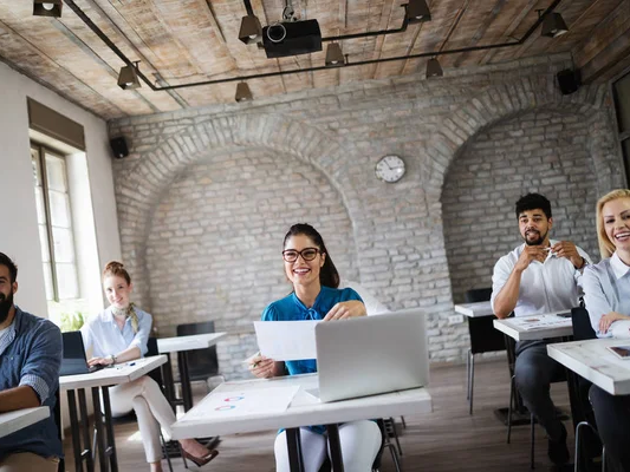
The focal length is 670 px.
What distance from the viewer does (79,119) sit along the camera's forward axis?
7.09 meters

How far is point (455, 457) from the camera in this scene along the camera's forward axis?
4.07 meters

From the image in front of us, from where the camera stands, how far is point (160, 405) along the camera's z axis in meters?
4.24

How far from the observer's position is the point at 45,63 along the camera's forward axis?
570 centimetres

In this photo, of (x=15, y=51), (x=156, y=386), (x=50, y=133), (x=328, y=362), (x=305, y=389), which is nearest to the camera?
(x=328, y=362)

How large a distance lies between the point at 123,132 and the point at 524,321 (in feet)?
18.9

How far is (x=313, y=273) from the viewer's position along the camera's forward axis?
2772 mm

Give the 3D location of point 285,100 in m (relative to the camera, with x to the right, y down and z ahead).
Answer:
(-0.34, -1.56, 7.69)

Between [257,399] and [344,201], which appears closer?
[257,399]

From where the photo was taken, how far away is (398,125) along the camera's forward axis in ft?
25.0

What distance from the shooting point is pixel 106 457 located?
3.83 m

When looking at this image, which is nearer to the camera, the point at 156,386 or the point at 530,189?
the point at 156,386

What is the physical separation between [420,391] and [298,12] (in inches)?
158

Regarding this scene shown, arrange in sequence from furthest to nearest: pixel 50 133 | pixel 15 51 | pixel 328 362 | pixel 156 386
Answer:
pixel 50 133 → pixel 15 51 → pixel 156 386 → pixel 328 362

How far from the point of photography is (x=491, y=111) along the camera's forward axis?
296 inches

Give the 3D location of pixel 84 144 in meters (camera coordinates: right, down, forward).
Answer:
(-2.47, -0.98, 7.11)

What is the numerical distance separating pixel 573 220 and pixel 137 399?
18.4 feet

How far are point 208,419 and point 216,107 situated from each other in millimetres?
6230

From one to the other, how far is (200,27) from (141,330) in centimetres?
252

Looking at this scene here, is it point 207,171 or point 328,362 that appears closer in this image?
point 328,362

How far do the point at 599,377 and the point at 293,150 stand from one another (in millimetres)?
6074

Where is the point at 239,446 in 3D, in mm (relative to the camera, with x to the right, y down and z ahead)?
(-554, 1546, 4876)

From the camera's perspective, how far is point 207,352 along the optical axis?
6.31m
